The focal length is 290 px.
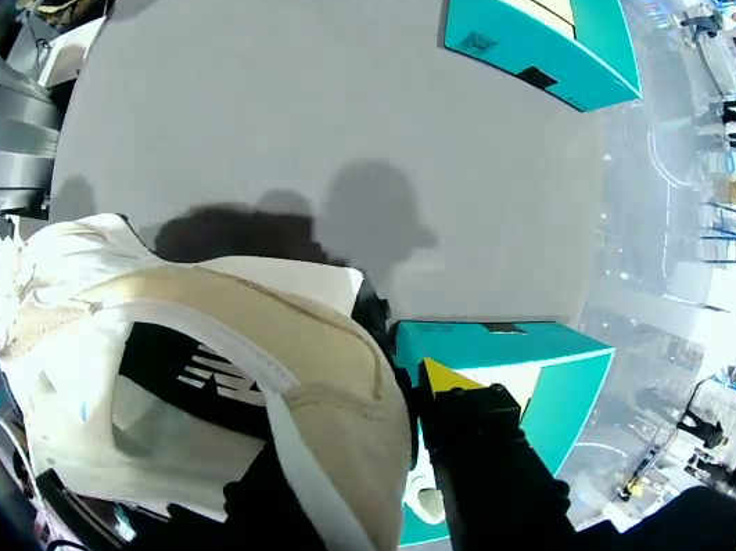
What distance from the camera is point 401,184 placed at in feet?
1.15

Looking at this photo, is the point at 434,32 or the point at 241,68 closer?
the point at 241,68

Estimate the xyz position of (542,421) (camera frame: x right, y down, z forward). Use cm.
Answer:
(30.5, 27.2, 41.4)

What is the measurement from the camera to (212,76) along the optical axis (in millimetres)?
280

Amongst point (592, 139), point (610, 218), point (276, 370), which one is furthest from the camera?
point (610, 218)

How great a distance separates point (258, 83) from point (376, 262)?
0.913ft

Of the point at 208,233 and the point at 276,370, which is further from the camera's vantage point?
the point at 208,233

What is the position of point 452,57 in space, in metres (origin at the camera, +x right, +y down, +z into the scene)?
(0.114, -0.309, 0.321)

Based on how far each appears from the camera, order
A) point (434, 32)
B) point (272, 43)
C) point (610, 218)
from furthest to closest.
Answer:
point (610, 218) > point (434, 32) > point (272, 43)

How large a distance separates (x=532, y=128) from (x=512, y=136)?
0.05m

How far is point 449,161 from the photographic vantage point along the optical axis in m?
0.35

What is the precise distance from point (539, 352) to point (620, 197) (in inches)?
16.21

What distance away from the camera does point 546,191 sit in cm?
38.7

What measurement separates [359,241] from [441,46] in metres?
0.31

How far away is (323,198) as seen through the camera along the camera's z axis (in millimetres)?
341

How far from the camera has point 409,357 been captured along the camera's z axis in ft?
1.05

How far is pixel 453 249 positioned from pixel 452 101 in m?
0.21

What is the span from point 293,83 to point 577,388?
0.60 m

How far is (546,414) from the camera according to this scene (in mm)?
408

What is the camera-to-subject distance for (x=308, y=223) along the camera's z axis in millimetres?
344

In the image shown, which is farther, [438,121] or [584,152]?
[584,152]

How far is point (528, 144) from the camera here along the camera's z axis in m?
0.37

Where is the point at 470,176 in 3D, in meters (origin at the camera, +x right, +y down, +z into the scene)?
(0.137, -0.133, 0.363)
